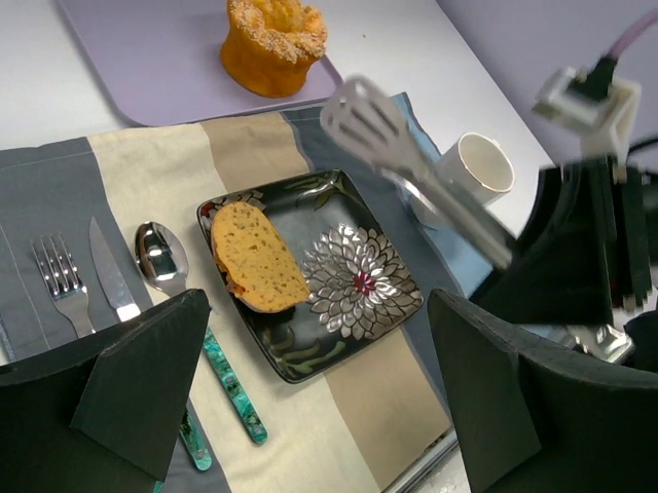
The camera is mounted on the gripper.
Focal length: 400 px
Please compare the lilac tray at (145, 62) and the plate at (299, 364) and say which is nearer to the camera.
the plate
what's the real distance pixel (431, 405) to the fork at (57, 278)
0.362 meters
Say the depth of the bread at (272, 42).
0.446 meters
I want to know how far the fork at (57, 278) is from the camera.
0.317 meters
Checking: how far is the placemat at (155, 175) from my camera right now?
0.391 meters
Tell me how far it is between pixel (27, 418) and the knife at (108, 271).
0.311 meters
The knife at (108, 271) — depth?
0.337 meters
